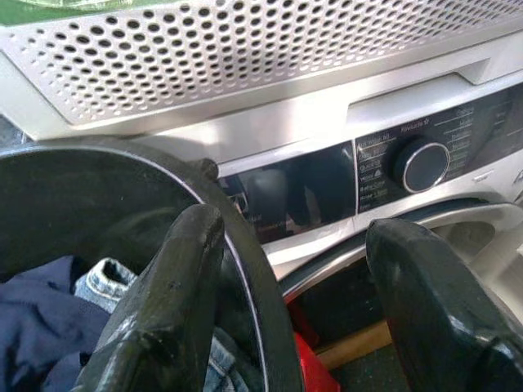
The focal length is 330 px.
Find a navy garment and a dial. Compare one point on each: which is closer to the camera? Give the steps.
Navy garment: at (50, 327), depth ≈ 21.7 cm
Dial: at (422, 162), depth ≈ 29.6 cm
Comparison: 21.7 < 29.6
Answer: navy garment
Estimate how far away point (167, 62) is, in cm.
16.4
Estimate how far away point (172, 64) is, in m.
0.165
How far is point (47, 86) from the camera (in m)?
0.155
